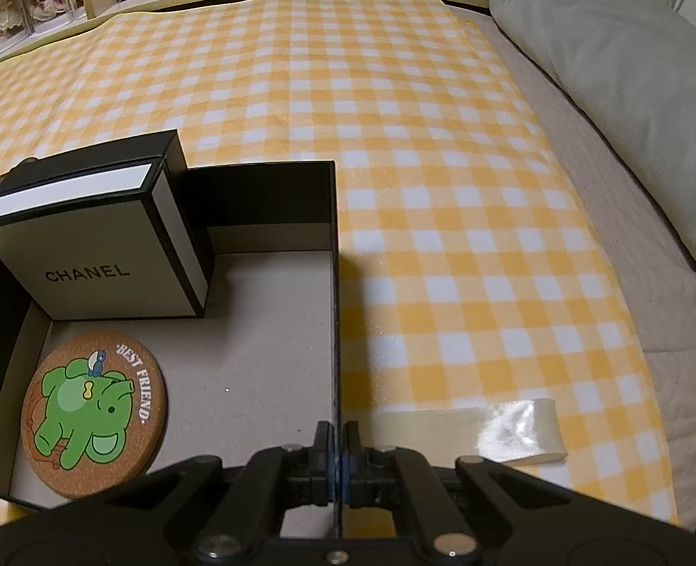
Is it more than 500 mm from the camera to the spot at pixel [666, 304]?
No

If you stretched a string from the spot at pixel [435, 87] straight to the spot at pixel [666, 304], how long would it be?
286 mm

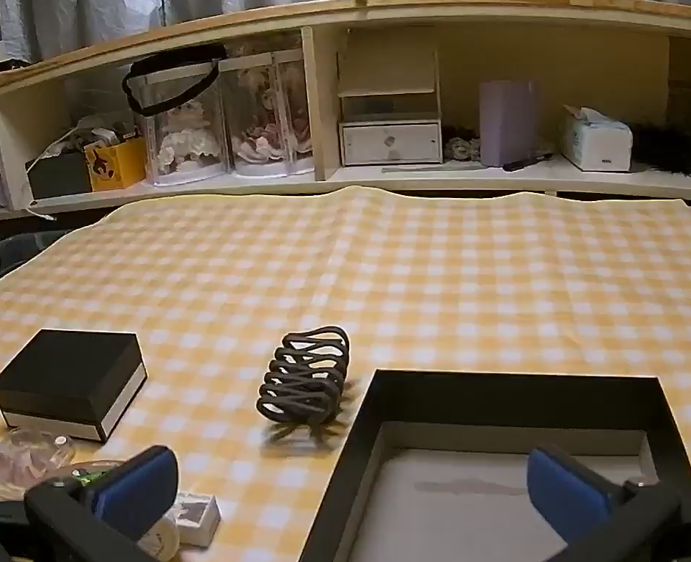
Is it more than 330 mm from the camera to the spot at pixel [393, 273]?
Yes

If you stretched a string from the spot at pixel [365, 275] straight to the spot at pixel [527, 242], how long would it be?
199 mm

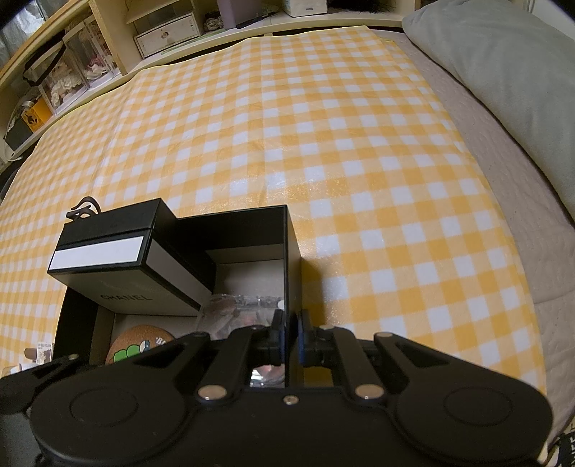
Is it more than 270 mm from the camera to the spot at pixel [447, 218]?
No

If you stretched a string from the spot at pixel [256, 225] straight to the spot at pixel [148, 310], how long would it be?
117 mm

